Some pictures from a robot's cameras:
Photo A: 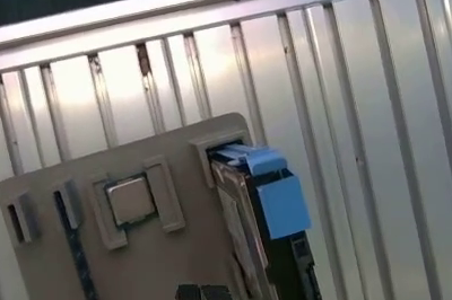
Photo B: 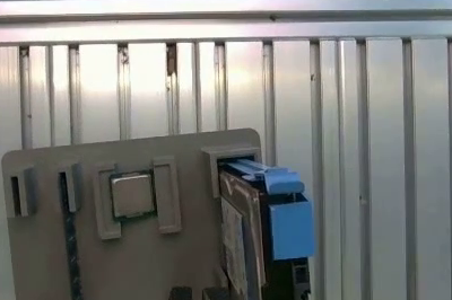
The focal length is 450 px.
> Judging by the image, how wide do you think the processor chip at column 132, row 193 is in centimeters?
3.2
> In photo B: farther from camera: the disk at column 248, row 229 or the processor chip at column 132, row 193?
processor chip
